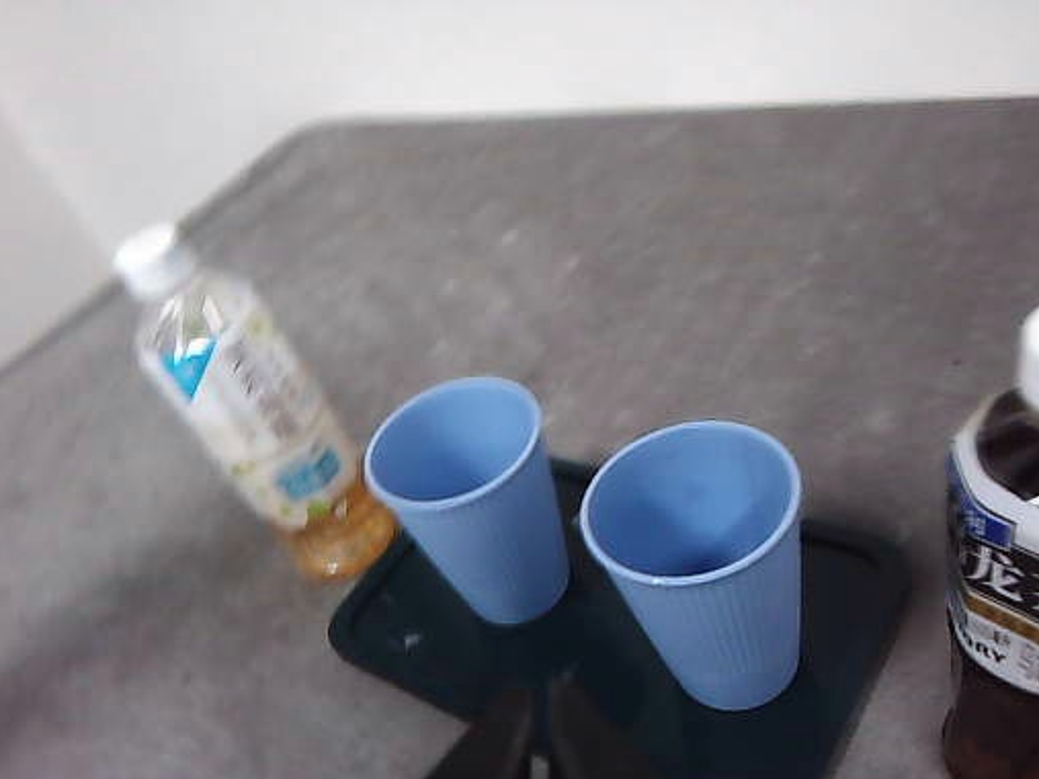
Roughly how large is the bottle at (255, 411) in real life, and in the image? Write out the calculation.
Physical size ≈ 20.5 cm
Edge pixels: (132, 236), (364, 567)
Size in the image = √((364 − 132)² + (567 − 236)²) = 404 px
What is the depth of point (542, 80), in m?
0.842
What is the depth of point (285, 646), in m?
0.501
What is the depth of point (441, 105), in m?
0.914
